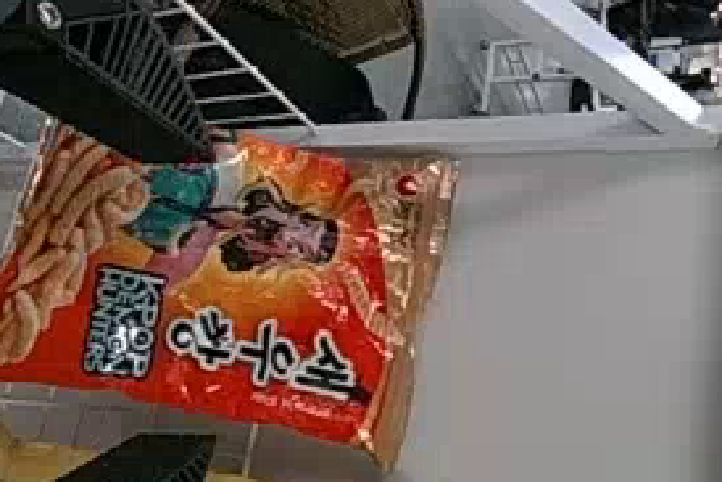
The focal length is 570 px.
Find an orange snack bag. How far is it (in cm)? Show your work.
Position in the image: (209, 288)
Edges: (16, 231), (418, 315)
Size in the image = √((418 − 16)² + (315 − 231)²) = 411 px
True size ≈ 20.2 cm
Distance = focal length × true size ÷ size in the image = 570 × 20.2 ÷ 411 = 28.0 cm
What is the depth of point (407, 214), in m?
0.307
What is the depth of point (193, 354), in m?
0.272
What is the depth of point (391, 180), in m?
0.313
